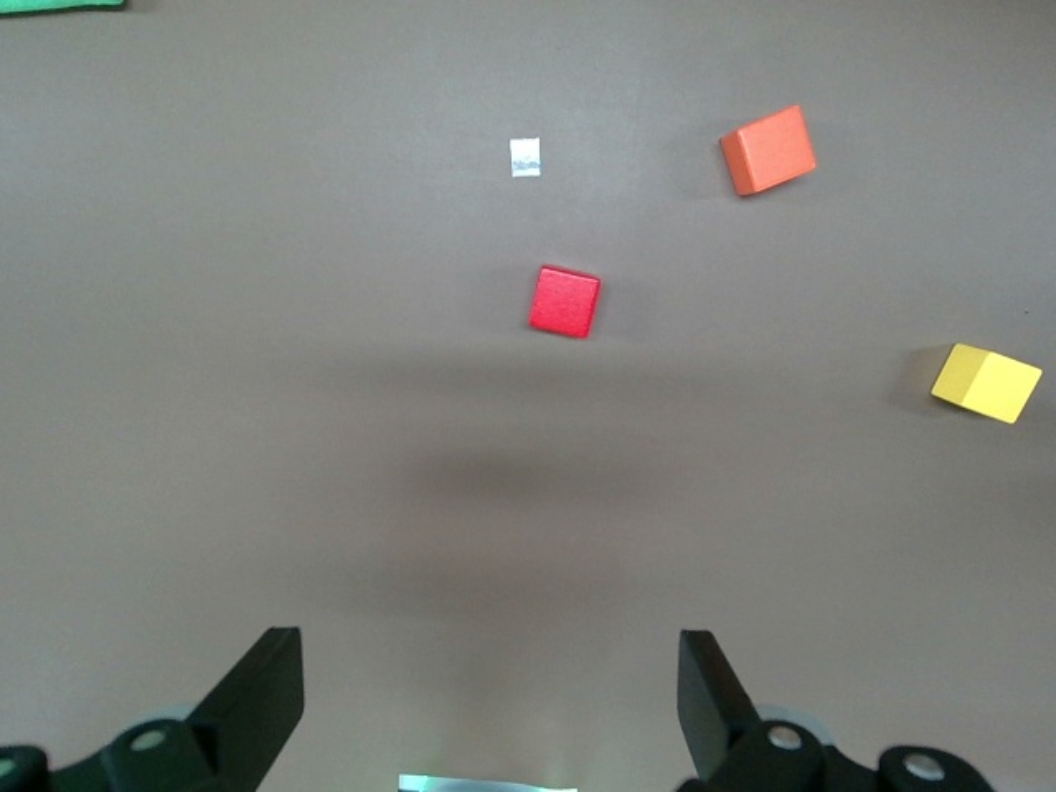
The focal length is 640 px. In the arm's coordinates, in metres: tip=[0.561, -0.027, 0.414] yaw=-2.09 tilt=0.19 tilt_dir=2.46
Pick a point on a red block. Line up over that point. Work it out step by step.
Red block: at (566, 296)
Going straight down, the gripper lands at: (535, 343)
Error right in the image: about 0.027 m
Error up in the image: about 0.045 m
Image right, in the arm's axes = (cos(yaw), sin(yaw)) = (cos(-2.09), sin(-2.09)) = (-0.496, -0.868)
Image up, in the arm's axes = (-sin(yaw), cos(yaw)) = (0.868, -0.496)
Move = error right * image right + error up * image up = 0.027 * (-0.496, -0.868) + 0.045 * (0.868, -0.496) = (0.026, -0.046) m
New position = tip + move = (0.561, -0.027) + (0.026, -0.046) = (0.587, -0.073) m
Length of the move = sqrt(0.026^2 + (-0.046)^2) = 0.053 m
Lined up to begin with (within 0.02 m)? 0.053 >= 0.02, so no
